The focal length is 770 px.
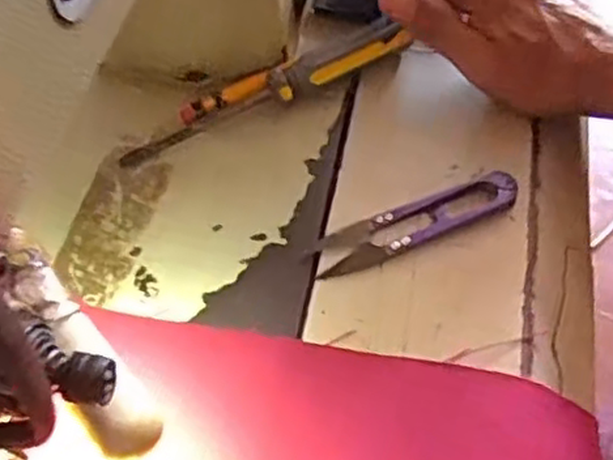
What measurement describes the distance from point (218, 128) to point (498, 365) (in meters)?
0.184

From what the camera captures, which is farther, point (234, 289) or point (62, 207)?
point (62, 207)

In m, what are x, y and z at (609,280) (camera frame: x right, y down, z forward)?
(0.482, 0.080, 1.239)

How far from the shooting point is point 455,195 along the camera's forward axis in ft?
1.190

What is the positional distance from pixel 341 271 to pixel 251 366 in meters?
0.061

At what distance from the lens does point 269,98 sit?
1.326ft

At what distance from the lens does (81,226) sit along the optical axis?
37.3cm

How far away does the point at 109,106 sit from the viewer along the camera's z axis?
0.419m

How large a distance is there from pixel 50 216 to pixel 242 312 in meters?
0.114

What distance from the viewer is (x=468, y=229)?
0.355 metres

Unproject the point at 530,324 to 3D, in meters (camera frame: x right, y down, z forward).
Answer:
(0.095, 0.040, 0.331)

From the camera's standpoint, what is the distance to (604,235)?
51.95 inches

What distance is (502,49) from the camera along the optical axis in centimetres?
37.0

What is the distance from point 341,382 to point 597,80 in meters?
0.193

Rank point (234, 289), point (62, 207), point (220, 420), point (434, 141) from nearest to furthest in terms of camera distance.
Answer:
1. point (220, 420)
2. point (234, 289)
3. point (62, 207)
4. point (434, 141)

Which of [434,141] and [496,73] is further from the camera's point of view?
[434,141]

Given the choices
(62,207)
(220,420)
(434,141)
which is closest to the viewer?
(220,420)

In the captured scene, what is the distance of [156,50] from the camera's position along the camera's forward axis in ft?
1.345

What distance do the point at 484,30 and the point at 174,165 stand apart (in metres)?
0.166

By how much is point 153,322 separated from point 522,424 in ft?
0.518

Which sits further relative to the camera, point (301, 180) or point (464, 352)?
point (301, 180)

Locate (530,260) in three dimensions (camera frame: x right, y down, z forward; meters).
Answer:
(0.099, 0.014, 0.347)

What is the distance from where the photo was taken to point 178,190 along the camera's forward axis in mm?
382
